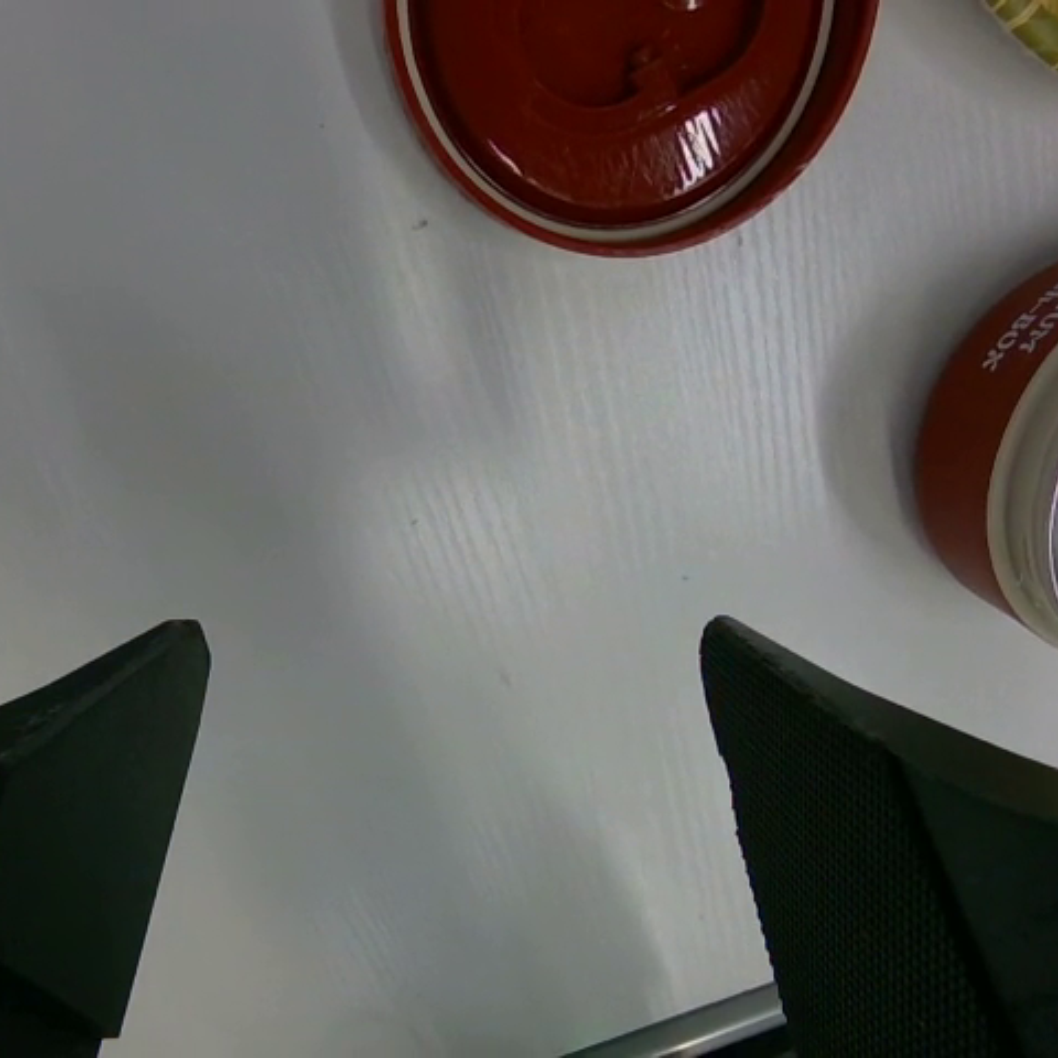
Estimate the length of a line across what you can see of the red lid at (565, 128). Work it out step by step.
Physical size ~ 10.5 cm
Edges: (417, 128), (834, 128)
Size in pixels = 834 - 417 = 417 px
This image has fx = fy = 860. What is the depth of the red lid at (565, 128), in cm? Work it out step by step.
Depth = focal length * physical size / size in pixels = 860 * 10.5 / 417 = 21.7 cm
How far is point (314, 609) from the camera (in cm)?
25.3
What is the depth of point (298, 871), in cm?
28.4
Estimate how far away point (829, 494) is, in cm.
26.3
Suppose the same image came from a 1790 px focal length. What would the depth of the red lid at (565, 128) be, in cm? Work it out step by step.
Depth = focal length * physical size / size in pixels = 1790 * 10.5 / 417 = 45.1 cm
